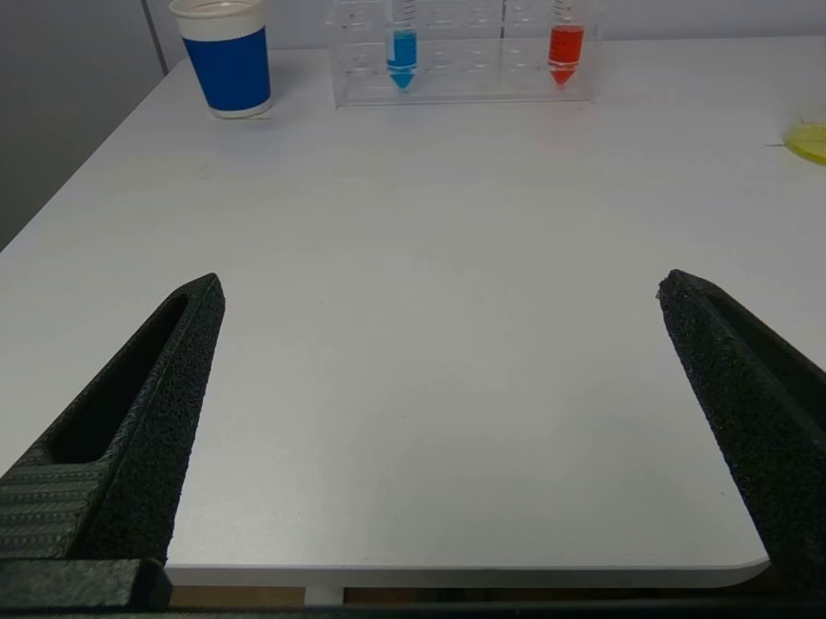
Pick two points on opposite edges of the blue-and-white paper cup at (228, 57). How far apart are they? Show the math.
Physical span ≈ 6.3 cm
Edges: (192, 60), (267, 54)
Span in the image = sqrt((267 - 192)^2 + (60 - 54)^2) = 75 px
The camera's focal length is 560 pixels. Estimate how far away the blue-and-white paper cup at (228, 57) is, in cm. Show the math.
Distance from the camera = focal length * physical span / span in the image = 560 * 6.3 / 75 = 47.0 cm
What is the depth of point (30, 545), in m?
0.063
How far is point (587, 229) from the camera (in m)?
0.355
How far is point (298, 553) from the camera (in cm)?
21.1
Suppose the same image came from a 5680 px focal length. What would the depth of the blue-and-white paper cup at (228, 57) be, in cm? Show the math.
Distance from the camera = focal length * physical span / span in the image = 5680 * 6.3 / 75 = 477.1 cm
